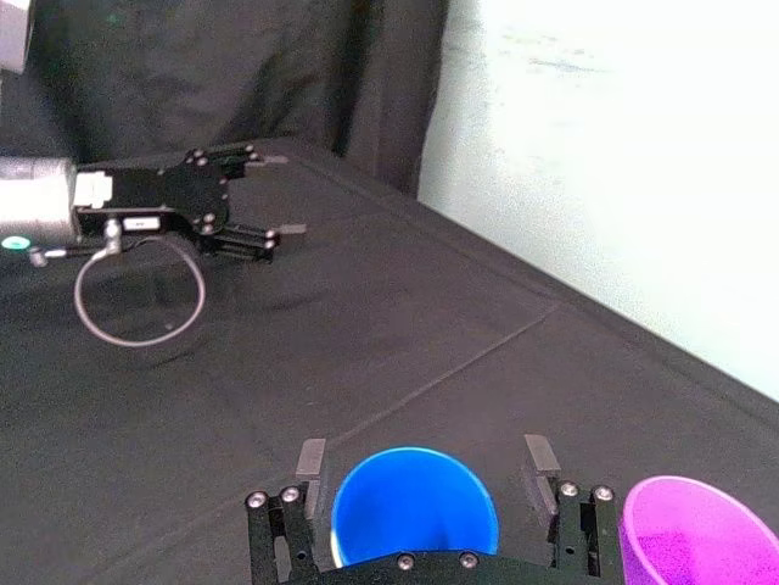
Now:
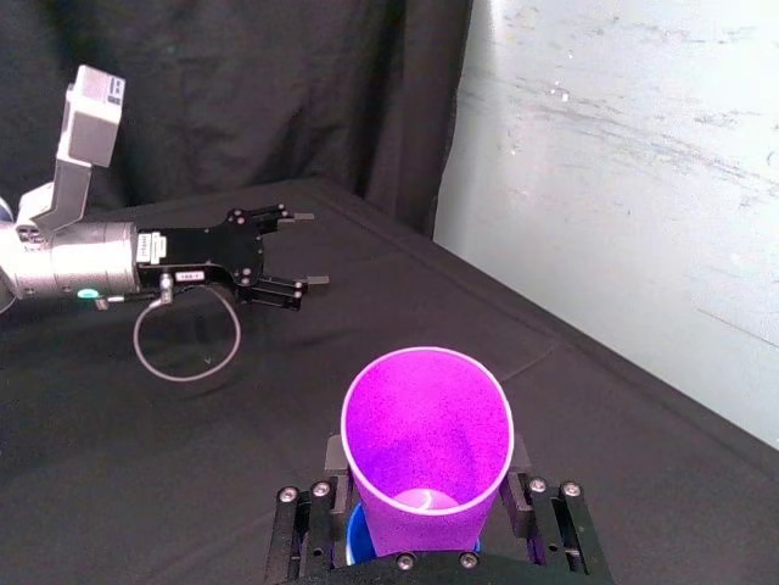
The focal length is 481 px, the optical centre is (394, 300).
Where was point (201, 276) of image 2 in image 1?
[155, 223]
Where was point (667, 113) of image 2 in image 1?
[668, 61]
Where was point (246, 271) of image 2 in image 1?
[208, 217]
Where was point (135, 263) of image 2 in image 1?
[73, 207]
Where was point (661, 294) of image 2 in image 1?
[656, 257]
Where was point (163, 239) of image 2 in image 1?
[109, 180]
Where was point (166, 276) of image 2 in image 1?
[112, 222]
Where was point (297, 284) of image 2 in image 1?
[269, 233]
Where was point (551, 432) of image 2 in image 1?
[555, 397]
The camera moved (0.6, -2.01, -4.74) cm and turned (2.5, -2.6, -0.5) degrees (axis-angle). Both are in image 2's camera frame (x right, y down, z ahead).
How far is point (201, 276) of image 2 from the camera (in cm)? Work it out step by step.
In image 1: (155, 223)
Lens distortion: small
Without the rotation = (155, 223) rotated by (-2.5, 2.6, 0.5) degrees = (184, 244)
Parallax in y = 244 - 276 = -32 px
Pixels from centre = 244 - 300 = -56 px
Depth = (focal length × move down - pixels from centre × move ahead) / parallax = (481 × (-2.01) - (-56) × (-4.74)) / (-32) = (-966.81 - 265.44) / (-32) = -1232.25 / (-32) = 38.5 cm
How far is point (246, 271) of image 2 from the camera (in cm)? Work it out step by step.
In image 1: (208, 217)
Lens distortion: small
Without the rotation = (208, 217) rotated by (-2.5, 2.6, 0.5) degrees = (234, 238)
Parallax in y = 238 - 271 = -33 px
Pixels from centre = 238 - 300 = -62 px
Depth = (focal length × move down - pixels from centre × move ahead) / parallax = (481 × (-2.01) - (-62) × (-4.74)) / (-33) = (-966.81 - 293.88) / (-33) = -1260.69 / (-33) = 38.2 cm
